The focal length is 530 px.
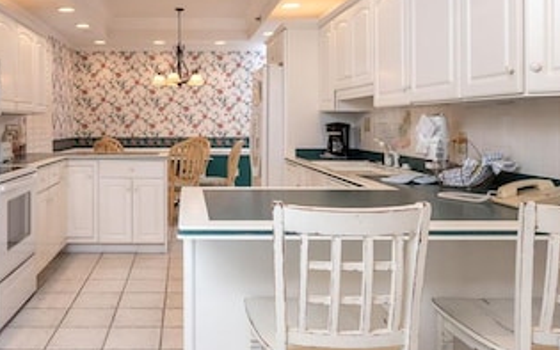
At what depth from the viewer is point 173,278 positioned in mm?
4087

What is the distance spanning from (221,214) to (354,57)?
222cm

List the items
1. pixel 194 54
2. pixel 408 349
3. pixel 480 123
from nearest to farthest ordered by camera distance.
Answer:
pixel 408 349 < pixel 480 123 < pixel 194 54

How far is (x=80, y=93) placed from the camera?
7.14 metres

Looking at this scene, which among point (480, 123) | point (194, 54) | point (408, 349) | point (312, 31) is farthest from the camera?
point (194, 54)

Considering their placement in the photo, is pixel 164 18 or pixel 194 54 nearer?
pixel 164 18

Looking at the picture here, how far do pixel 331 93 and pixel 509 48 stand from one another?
7.53 ft

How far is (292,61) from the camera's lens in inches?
180

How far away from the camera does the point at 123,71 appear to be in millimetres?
7210

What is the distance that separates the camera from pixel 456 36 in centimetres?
236

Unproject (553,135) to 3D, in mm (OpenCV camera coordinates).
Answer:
(1092, -168, 2290)

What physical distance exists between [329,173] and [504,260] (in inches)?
68.2

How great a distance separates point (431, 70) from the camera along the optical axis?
2.61 meters

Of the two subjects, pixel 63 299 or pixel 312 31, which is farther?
pixel 312 31

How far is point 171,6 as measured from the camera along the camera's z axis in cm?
557

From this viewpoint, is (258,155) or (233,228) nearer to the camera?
(233,228)

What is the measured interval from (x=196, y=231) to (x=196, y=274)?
1.03ft

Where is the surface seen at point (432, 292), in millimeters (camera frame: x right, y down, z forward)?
(515, 397, 1949)

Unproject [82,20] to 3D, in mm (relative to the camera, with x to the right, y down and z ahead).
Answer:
(-1966, -1539, 4976)

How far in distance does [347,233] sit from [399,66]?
1.87 m

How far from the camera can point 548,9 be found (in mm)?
1845

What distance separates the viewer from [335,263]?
1.33 metres

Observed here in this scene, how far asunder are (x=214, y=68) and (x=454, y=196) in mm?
5720
